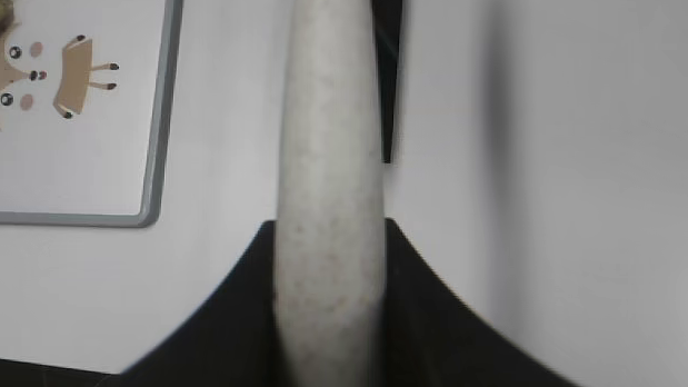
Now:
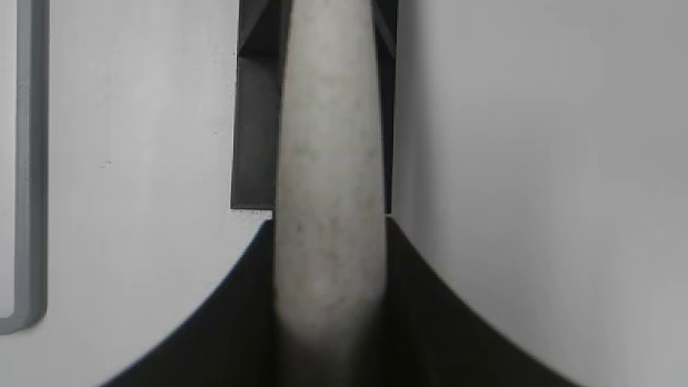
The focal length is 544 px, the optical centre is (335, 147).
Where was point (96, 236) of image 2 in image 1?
[194, 174]
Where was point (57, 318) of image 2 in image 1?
[165, 226]
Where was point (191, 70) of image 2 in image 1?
[262, 70]
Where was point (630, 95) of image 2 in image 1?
[567, 87]
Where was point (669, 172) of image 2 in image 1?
[600, 142]
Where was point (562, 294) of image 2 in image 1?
[517, 228]
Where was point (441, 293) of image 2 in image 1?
on the gripper
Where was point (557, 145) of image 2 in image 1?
[512, 121]
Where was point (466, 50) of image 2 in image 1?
[446, 57]
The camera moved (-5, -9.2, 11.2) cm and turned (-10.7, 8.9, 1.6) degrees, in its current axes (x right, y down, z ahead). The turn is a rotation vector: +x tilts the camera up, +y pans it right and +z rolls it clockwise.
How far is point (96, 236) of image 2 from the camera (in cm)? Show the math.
In image 1: (194, 174)
Lens distortion: small
Corrected for the turn = (194, 174) rotated by (10.7, -8.9, -1.6) degrees = (97, 76)
Disparity in y = 76 - 236 = -160 px
Pixels from centre = 76 - 147 = -71 px
Depth = (focal length * move down - pixels from centre * move ahead) / disparity = (544 * (-9.2) - (-71) * 11.2) / (-160) = (-5004.8 - (-795.2)) / (-160) = -4209.6 / (-160) = 26.3 cm
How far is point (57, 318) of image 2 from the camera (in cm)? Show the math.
In image 1: (165, 226)
Lens distortion: small
Corrected for the turn = (165, 226) rotated by (10.7, -8.9, -1.6) degrees = (70, 132)
Disparity in y = 132 - 318 = -186 px
Pixels from centre = 132 - 147 = -15 px
Depth = (focal length * move down - pixels from centre * move ahead) / disparity = (544 * (-9.2) - (-15) * 11.2) / (-186) = (-5004.8 - (-168)) / (-186) = -4836.8 / (-186) = 26.0 cm
